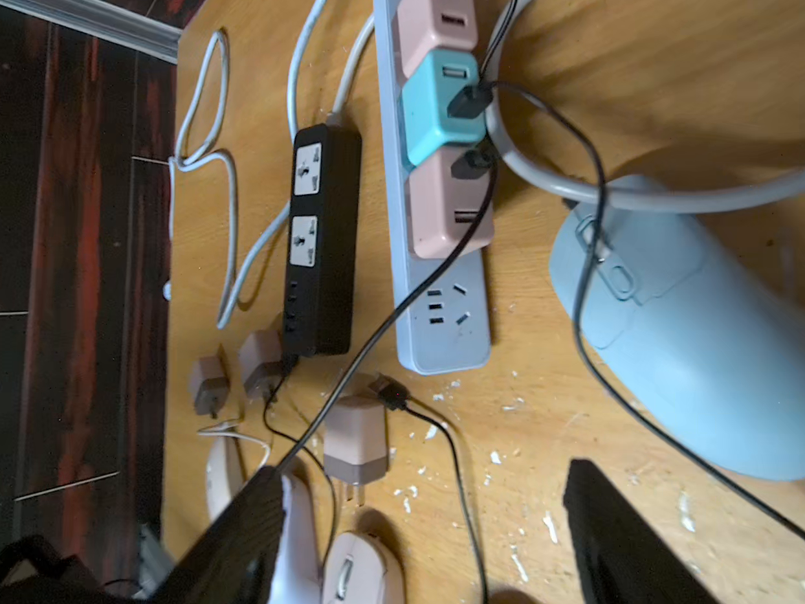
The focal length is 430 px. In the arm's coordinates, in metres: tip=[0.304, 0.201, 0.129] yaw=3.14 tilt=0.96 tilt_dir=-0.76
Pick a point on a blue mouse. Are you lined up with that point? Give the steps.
Blue mouse: pixel (712, 338)
Spot straight below the gripper: (642, 401)
Error right in the picture ≈ 0.033 m
Error up in the picture ≈ 0.027 m
Picture right, in the arm's axes = (cos(yaw), sin(yaw)) = (cos(3.14), sin(3.14)) = (-1.000, 0.002)
Picture up, in the arm's axes = (-sin(yaw), cos(yaw)) = (-0.002, -1.000)
Move = error right · picture right + error up · picture up = 0.033 · (-1.000, 0.002) + 0.027 · (-0.002, -1.000) = (-0.033, -0.027) m
Goal = tip + move = (0.304, 0.201) + (-0.033, -0.027) = (0.271, 0.174) m
Length of the move = √((-0.033)² + (-0.027)²) = 0.043 m
Lined up (within 0.02 m)? 0.043 ≥ 0.02, so no
